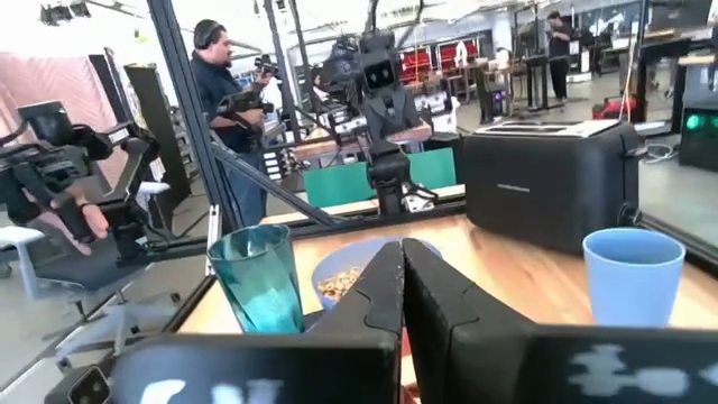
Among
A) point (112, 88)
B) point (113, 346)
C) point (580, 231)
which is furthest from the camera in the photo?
point (112, 88)

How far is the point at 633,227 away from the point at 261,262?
497 millimetres

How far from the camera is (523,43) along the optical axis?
459.8cm

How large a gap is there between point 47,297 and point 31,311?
135.2cm

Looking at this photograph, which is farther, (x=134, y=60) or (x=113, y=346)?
(x=134, y=60)

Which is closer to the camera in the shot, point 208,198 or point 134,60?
point 208,198

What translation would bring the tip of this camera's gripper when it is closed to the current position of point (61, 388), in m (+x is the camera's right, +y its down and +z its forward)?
(-0.320, 0.177, 0.267)

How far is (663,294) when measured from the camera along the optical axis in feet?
1.07

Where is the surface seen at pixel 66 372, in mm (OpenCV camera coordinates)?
(-1598, 939, 1976)

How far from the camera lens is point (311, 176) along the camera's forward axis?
2092 millimetres

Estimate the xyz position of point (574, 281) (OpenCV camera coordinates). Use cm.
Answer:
(28.9, 10.7, 48.1)

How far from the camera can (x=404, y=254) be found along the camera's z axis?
0.10m

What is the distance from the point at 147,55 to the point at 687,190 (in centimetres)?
538.9

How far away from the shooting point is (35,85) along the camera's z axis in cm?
274.8

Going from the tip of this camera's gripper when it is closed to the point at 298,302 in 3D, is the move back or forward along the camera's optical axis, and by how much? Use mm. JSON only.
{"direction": "forward", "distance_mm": 309}

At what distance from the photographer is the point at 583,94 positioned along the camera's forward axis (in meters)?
4.52

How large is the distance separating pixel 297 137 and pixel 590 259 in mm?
2175

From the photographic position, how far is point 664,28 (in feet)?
11.32

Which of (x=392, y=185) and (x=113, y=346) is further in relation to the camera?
(x=113, y=346)

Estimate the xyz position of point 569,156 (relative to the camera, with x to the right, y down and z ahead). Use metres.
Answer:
(0.283, -0.059, 0.484)

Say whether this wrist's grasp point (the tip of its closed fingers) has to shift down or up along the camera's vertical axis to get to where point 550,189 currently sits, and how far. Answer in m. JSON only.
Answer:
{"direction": "up", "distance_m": 0.035}

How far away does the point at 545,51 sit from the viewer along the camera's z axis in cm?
455.9

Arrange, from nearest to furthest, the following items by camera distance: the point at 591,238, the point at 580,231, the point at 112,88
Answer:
the point at 591,238 → the point at 580,231 → the point at 112,88

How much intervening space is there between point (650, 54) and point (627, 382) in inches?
183.89

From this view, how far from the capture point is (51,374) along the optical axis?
196.0 cm

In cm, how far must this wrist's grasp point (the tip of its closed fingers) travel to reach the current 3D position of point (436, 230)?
62.6

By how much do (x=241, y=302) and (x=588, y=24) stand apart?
5438 millimetres
